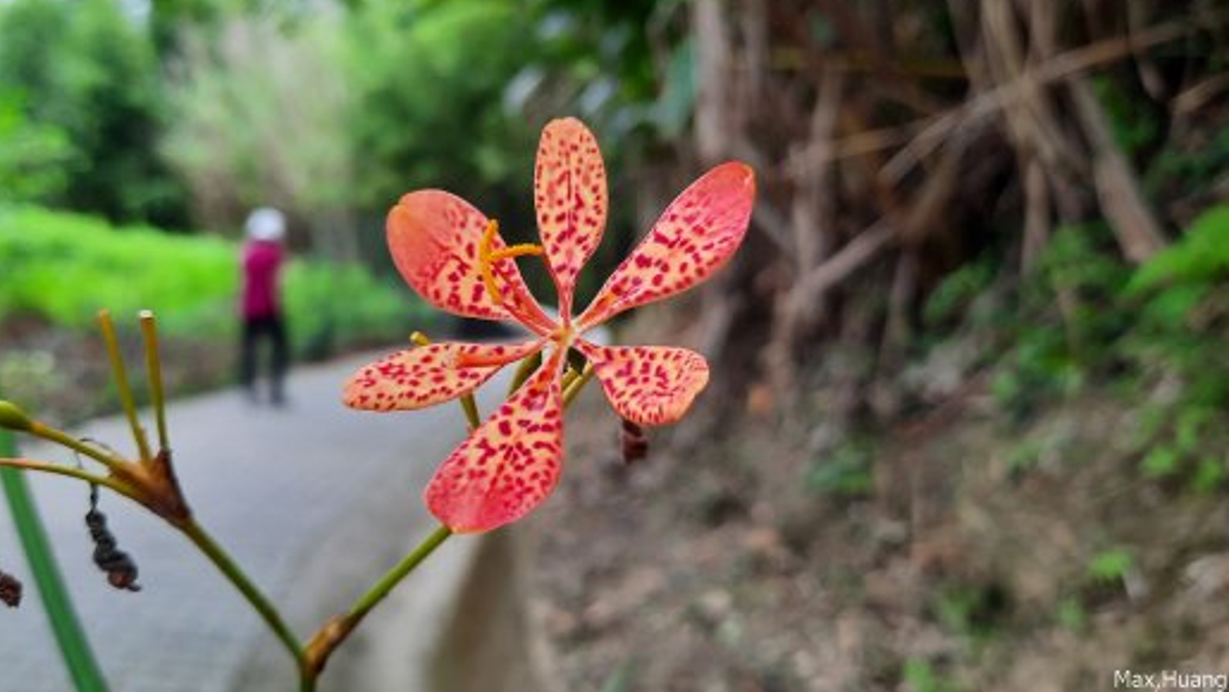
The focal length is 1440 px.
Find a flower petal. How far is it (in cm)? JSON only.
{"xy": [428, 375], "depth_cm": 18.0}
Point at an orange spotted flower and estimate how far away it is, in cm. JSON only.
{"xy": [497, 292], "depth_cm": 18.9}
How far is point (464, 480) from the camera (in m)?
0.17
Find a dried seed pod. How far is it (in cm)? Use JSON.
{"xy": [110, 552], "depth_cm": 18.6}
